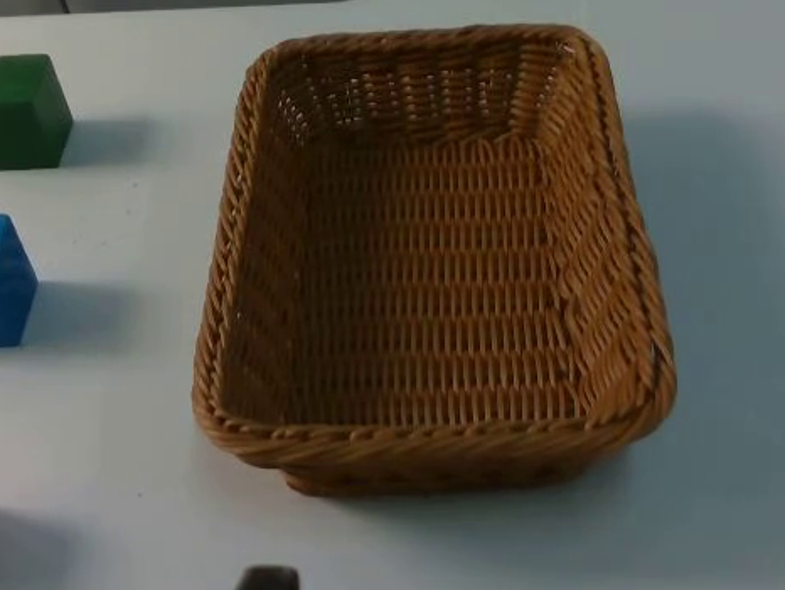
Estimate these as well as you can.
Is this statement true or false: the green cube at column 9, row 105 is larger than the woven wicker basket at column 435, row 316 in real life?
False
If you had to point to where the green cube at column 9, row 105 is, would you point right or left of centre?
Left
